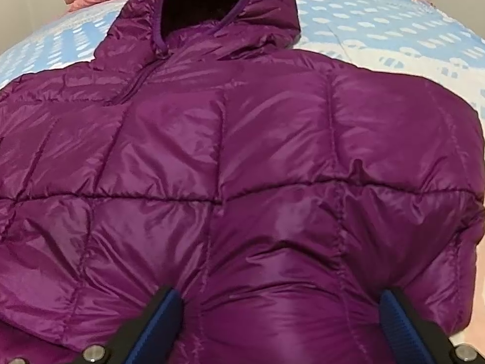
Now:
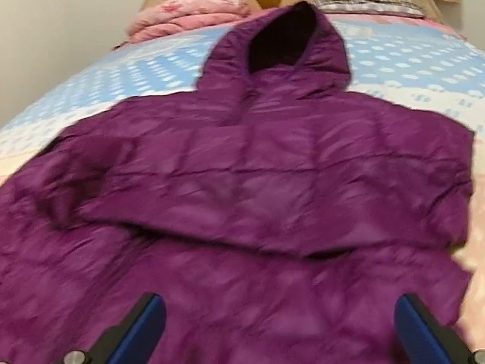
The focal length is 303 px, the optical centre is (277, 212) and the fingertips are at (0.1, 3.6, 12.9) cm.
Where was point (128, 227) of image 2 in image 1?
out of view
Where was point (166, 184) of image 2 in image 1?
[8, 219]
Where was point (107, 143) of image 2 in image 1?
out of view
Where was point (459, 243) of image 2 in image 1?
[458, 326]
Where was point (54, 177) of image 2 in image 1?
out of view
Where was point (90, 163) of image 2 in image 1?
out of view
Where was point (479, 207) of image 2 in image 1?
out of view
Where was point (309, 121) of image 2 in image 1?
[222, 94]
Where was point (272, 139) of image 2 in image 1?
[153, 131]
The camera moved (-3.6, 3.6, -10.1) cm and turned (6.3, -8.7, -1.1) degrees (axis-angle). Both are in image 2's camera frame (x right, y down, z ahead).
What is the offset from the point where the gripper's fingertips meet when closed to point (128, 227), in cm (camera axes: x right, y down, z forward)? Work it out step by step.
In image 1: out of view, so can't triangulate
Depth by eye ~ 19.8 cm
Right of the camera ~ -10.7 cm
Down from the camera ~ 1.1 cm
From the fingertips = (right, down, depth) - fingertips = (-10.7, 1.1, 19.8) - (0.1, 3.6, 12.9) = (-10.8, -2.5, 6.9) cm
Between the fingers? no
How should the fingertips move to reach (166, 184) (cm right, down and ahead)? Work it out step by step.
In image 1: (8, 219)
Lens distortion: too large to triangulate
Depth by eye ~ 22.5 cm
Right of the camera ~ -8.6 cm
Down from the camera ~ -2.1 cm
From the fingertips = (right, down, depth) - fingertips = (-8.6, -2.1, 22.5) - (0.1, 3.6, 12.9) = (-8.7, -5.7, 9.6) cm
Between the fingers? no
